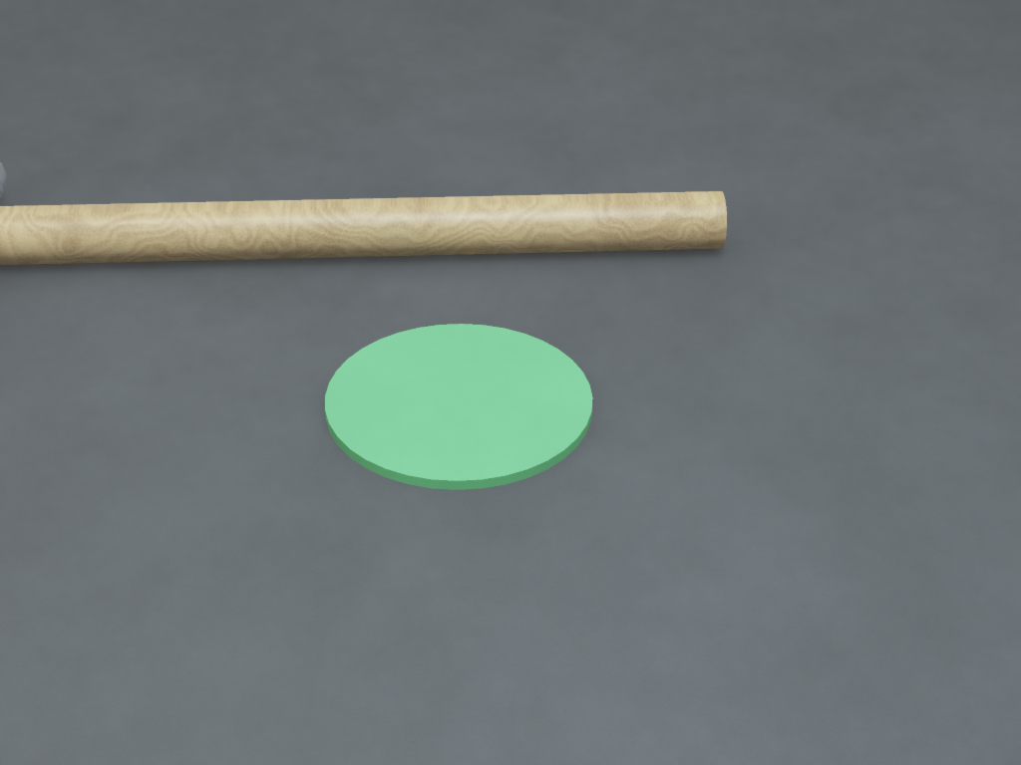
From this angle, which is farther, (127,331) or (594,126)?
(594,126)

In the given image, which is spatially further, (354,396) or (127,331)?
(127,331)

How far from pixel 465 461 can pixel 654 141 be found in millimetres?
273

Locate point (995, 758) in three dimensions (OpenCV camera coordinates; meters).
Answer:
(0.140, 0.109, 0.461)

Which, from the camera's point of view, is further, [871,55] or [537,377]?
[871,55]

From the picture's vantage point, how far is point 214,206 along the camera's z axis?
0.669 m

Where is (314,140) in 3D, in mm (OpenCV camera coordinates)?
(-95, -117, 776)

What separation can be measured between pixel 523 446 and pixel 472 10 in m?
0.414

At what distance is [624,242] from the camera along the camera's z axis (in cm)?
67.9

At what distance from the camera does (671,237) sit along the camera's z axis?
67.9 cm

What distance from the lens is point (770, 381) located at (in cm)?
61.4

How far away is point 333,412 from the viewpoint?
587mm

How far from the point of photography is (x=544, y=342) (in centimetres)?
62.7

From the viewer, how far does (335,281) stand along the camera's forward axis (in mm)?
670

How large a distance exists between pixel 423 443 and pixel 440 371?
0.151 feet

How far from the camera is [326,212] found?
0.669 meters

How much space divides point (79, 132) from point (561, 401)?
1.057ft
